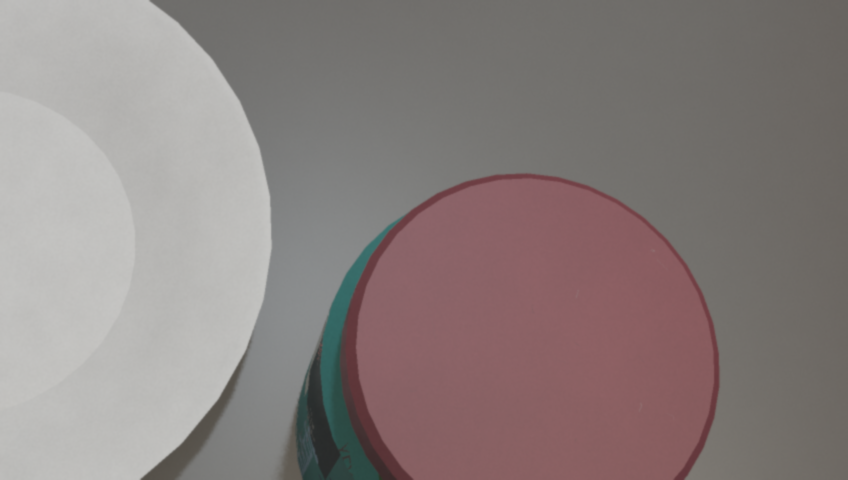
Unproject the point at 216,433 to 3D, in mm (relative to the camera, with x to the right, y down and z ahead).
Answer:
(-56, 52, 380)

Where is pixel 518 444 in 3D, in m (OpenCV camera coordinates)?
(0.020, 0.042, 0.291)

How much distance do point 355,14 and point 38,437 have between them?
15.7cm

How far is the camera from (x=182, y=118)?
39.0cm

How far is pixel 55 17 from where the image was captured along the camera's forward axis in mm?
394

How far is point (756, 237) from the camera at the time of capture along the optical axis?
1.395ft

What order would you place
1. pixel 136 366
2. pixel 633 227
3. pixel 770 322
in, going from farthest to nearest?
pixel 770 322 > pixel 136 366 > pixel 633 227

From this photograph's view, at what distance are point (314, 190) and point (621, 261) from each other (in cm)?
12.6

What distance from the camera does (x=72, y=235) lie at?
0.387 meters

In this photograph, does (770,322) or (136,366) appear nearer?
(136,366)

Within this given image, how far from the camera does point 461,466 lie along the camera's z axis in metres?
0.288

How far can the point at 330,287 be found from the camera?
1.307 ft

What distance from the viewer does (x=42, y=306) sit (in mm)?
379

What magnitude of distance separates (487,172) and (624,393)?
0.435ft

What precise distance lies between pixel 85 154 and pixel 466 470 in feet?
0.543

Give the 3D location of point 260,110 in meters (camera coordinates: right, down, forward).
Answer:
(-0.048, -0.038, 0.412)

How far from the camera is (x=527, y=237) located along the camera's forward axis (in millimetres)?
306

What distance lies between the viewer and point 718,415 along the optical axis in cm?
40.5

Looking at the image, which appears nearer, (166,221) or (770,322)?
(166,221)

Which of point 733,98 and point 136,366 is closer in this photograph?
point 136,366

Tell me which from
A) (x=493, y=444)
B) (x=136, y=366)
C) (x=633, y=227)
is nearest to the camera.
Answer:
(x=493, y=444)

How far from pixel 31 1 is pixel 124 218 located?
66 mm

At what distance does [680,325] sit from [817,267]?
0.446ft
